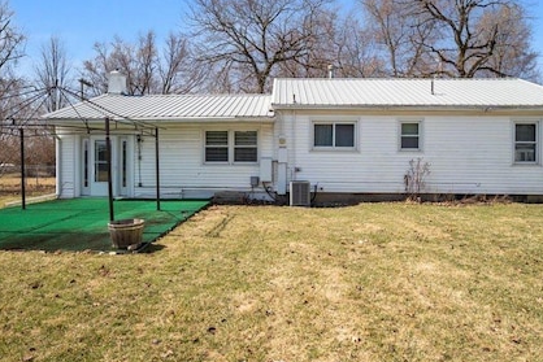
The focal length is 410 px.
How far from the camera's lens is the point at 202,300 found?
185 inches

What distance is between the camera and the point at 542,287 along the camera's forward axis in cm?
513

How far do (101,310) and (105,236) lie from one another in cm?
392

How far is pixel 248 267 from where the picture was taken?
5972mm

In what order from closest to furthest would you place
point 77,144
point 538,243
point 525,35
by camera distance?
1. point 538,243
2. point 77,144
3. point 525,35

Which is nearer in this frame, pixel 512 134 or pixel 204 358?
pixel 204 358

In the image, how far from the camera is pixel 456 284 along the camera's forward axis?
5.22 m

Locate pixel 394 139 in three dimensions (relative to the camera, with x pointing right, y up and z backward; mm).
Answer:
(4049, 1385, -13521)

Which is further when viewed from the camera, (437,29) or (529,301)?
(437,29)

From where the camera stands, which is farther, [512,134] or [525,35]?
[525,35]

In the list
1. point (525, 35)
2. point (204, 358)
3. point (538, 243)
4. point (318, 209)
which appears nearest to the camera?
point (204, 358)

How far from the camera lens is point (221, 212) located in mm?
11635

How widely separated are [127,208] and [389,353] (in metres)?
9.90

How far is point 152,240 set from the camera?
7.60 metres

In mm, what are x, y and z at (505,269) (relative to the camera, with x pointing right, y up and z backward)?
(3340, -1253, -5907)

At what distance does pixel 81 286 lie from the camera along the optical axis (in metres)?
5.16

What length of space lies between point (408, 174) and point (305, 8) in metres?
20.5

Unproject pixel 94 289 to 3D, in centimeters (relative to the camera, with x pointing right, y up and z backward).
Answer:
(-217, -133, -504)

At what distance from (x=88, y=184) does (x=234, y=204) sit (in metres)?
5.46

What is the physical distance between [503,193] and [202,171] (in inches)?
396

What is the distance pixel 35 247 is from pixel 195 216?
4.18 metres

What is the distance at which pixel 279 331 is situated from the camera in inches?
156

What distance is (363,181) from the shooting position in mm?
13567
